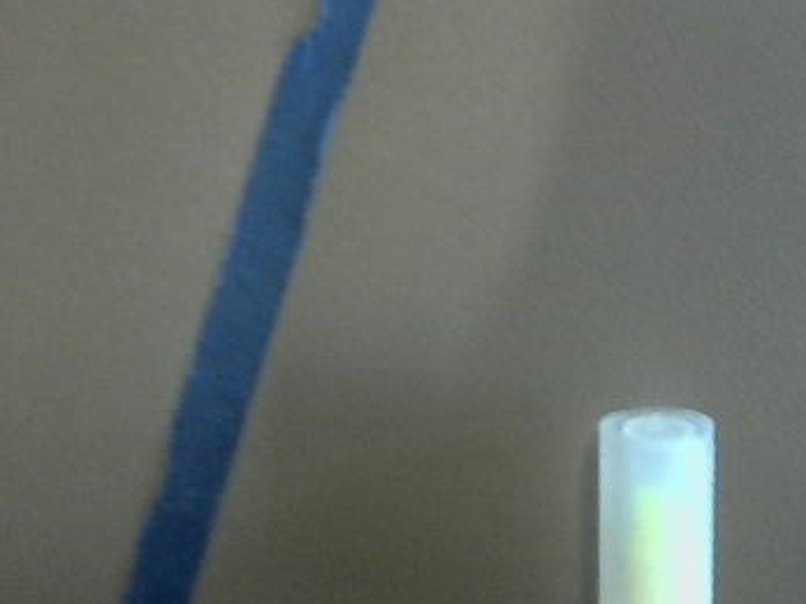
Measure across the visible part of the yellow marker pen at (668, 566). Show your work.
Actual size ≈ 1.5 cm
Endpoints: (601, 566), (712, 567)
Size in pixels = √((712 - 601)² + (567 - 566)²) = 111 px
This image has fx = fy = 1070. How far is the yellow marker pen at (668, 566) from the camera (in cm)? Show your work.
Depth = focal length · actual size / size in pixels = 1070 · 1.5 / 111 = 14.5 cm
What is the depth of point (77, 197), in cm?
15.5
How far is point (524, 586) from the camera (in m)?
0.16
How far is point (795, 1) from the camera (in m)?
0.15
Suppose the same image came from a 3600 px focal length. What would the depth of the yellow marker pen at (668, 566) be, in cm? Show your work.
Depth = focal length · actual size / size in pixels = 3600 · 1.5 / 111 = 48.6 cm
